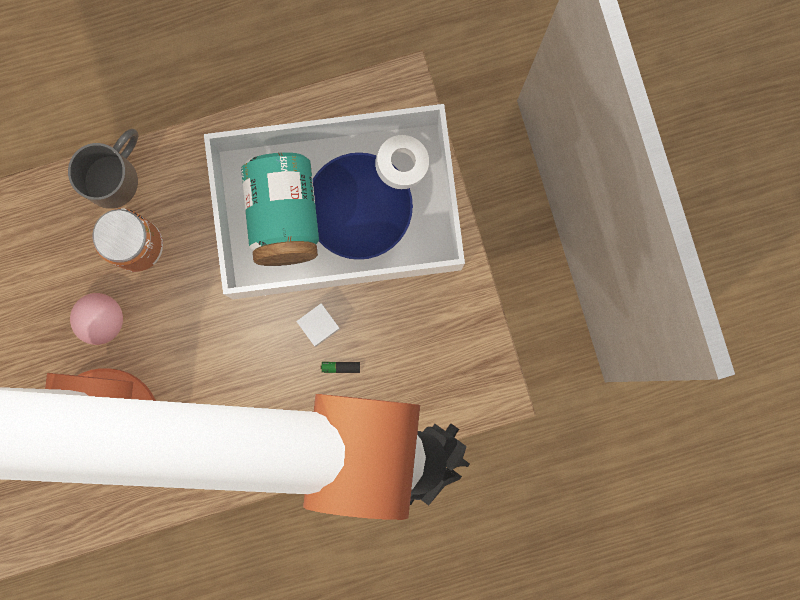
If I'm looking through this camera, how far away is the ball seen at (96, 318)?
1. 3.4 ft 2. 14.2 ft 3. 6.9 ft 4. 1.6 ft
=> 3
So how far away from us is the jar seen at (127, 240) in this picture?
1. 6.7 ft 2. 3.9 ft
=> 1
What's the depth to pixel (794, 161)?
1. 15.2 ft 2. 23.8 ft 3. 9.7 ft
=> 3
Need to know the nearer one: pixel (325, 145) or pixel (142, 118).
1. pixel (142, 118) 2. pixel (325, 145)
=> 2
